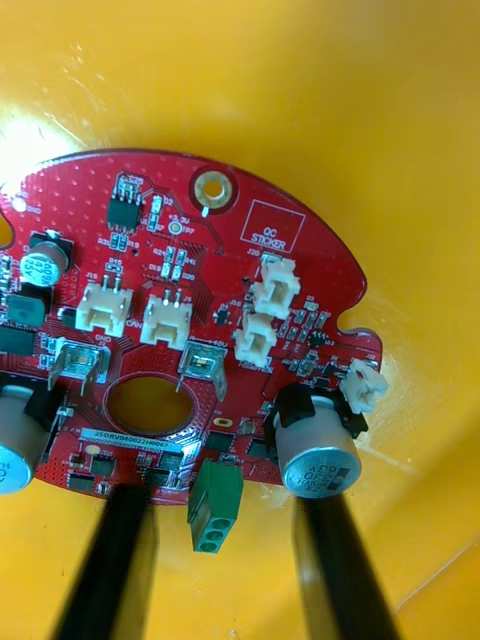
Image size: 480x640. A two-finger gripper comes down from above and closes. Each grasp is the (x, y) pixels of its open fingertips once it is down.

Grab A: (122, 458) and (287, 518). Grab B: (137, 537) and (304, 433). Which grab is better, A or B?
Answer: A

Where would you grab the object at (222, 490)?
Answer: [[152, 474], [265, 506]]

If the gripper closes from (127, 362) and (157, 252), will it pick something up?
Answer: Yes

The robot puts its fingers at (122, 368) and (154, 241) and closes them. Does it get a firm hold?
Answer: Yes

